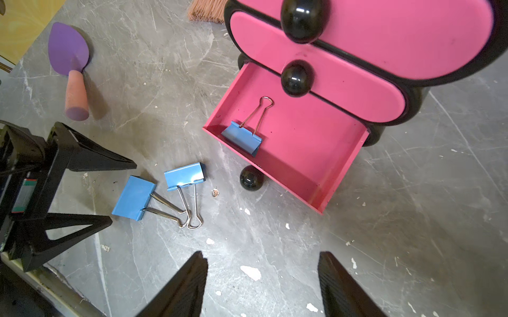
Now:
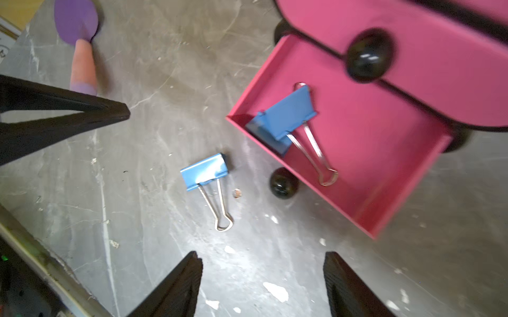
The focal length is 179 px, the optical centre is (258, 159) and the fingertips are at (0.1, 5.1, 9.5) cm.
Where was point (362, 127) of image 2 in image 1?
[311, 129]
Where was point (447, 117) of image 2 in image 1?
[360, 118]
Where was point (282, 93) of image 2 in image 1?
[250, 106]
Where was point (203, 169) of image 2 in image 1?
[184, 173]
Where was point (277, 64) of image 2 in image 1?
[243, 84]
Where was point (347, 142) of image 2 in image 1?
[301, 141]
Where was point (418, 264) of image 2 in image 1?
[363, 235]
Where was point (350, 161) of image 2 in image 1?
[303, 156]
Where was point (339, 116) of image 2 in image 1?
[294, 122]
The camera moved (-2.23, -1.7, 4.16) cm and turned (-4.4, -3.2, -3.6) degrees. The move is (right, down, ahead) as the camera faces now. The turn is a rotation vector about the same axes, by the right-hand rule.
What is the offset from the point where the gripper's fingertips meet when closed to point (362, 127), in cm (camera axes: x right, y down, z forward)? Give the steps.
Match in image 1: (311, 129)
Lens distortion: small
With the camera's turn undone = (311, 129) rotated by (4.4, 3.2, 3.6) degrees = (325, 118)
Shift in x = 325 - 362 = -37 px
Pixels from centre = 325 - 258 = 67 px
Depth = (focal length * move right - pixels from centre * move ahead) / shift = (179 * (-2.23) - 67 * 4.16) / (-37) = (-399.17 - 278.72) / (-37) = -677.89 / (-37) = 18.3 cm
Right of the camera ≈ 10.6 cm
Down from the camera ≈ -3.0 cm
Offset = (right, down, depth) - fingertips = (10.6, -3.0, 18.3) - (0.1, 5.1, 9.5) = (10.5, -8.1, 8.8) cm
Would the fingertips close on that exact spot? no
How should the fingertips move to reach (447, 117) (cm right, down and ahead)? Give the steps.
Match in image 1: (360, 118)
Lens distortion: small
With the camera's turn undone = (360, 118) rotated by (4.4, 3.2, 3.6) degrees = (379, 109)
Shift in x = 379 - 447 = -68 px
Pixels from centre = 379 - 258 = 121 px
Depth = (focal length * move right - pixels from centre * move ahead) / shift = (179 * (-2.23) - 121 * 4.16) / (-68) = (-399.17 - 503.36) / (-68) = -902.53 / (-68) = 13.3 cm
Right of the camera ≈ 14.1 cm
Down from the camera ≈ -2.9 cm
Offset = (right, down, depth) - fingertips = (14.1, -2.9, 13.3) - (0.1, 5.1, 9.5) = (14.0, -8.0, 3.8) cm
Would the fingertips close on that exact spot? no
